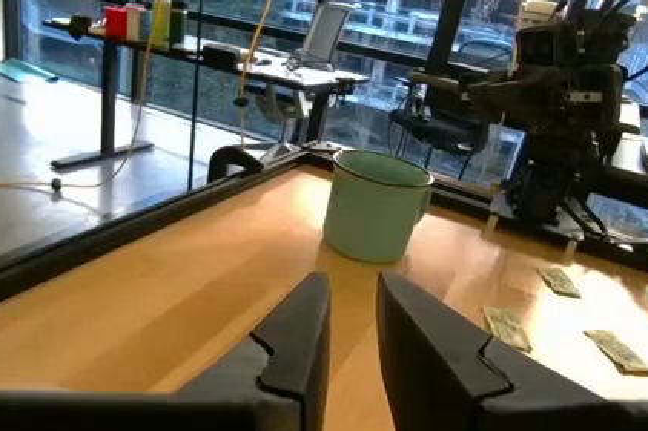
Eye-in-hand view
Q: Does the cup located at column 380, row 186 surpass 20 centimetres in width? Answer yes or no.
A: no
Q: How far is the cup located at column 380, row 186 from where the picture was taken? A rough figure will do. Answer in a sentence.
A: The cup located at column 380, row 186 appears at a camera distance of 50 centimetres.
